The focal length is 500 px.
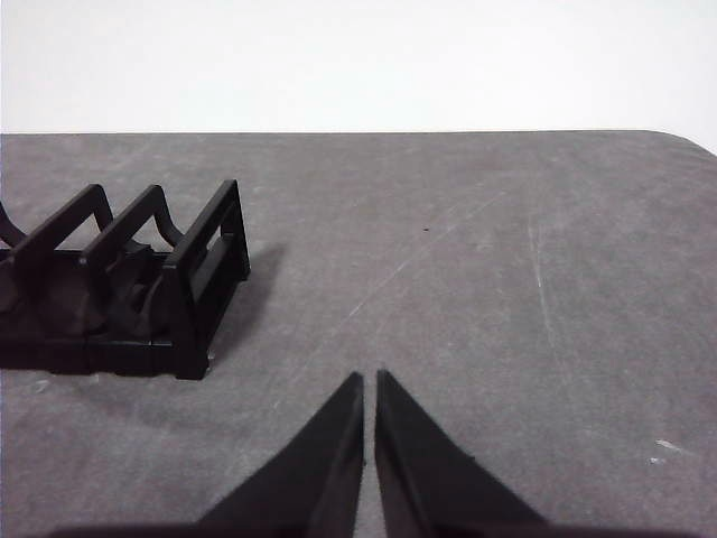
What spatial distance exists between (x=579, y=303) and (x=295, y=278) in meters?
0.21

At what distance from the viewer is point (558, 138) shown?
67.4cm

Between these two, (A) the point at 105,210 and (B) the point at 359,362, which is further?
(A) the point at 105,210

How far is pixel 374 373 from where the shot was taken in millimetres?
301

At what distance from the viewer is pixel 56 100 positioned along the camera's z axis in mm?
665

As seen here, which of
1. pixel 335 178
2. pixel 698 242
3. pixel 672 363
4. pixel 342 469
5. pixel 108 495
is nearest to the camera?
pixel 342 469

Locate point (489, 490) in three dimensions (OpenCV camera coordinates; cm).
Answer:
(1.8, 3.2, 7.3)

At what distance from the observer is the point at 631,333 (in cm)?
33.2

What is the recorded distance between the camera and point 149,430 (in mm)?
266

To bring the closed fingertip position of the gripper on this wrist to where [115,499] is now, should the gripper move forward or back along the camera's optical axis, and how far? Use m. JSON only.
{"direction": "forward", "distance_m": 0.109}

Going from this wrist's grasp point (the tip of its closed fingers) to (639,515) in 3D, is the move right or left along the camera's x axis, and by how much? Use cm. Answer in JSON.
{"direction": "right", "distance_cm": 12.0}

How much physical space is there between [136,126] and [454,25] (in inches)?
17.12

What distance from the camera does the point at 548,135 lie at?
27.10 inches

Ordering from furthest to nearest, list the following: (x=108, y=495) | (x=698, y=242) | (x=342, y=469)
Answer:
1. (x=698, y=242)
2. (x=108, y=495)
3. (x=342, y=469)

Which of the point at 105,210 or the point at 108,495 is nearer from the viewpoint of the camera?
the point at 108,495

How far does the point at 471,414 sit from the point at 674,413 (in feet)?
0.36

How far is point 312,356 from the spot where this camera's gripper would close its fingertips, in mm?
195

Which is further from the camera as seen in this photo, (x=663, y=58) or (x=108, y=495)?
(x=663, y=58)

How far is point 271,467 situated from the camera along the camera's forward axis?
0.263 ft

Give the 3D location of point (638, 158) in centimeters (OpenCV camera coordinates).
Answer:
(32.5, -13.1, 61.1)

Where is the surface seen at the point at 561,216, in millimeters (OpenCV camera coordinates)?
(182, -48, 474)

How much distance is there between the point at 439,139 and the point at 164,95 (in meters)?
0.37

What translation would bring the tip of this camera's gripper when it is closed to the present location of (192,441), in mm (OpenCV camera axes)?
(-91, 59, 137)

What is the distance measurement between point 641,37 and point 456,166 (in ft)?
0.96

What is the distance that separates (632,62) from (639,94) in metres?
0.04

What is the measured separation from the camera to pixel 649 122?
0.68 meters

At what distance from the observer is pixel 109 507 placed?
9.03 inches
